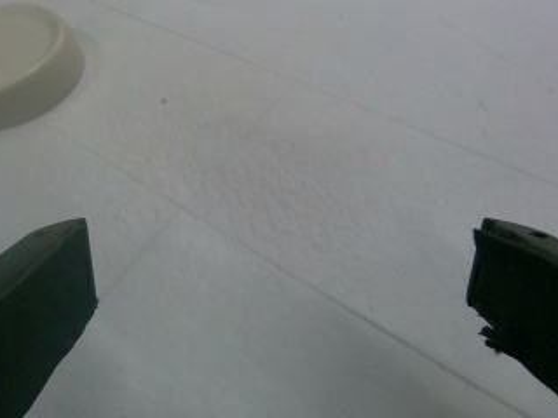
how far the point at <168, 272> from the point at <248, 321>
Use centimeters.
3.7 cm
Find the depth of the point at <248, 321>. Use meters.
0.136 m
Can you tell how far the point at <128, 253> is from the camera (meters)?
0.148 m
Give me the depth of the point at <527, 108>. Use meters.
0.193 m
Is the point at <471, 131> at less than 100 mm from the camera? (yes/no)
No
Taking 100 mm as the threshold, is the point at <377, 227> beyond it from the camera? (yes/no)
Yes
